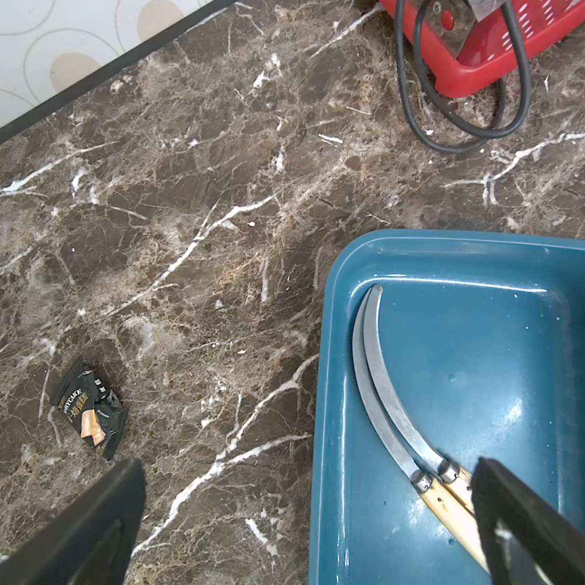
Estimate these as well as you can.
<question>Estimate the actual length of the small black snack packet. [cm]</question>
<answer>7.7</answer>
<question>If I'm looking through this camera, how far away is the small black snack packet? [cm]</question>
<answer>29.7</answer>
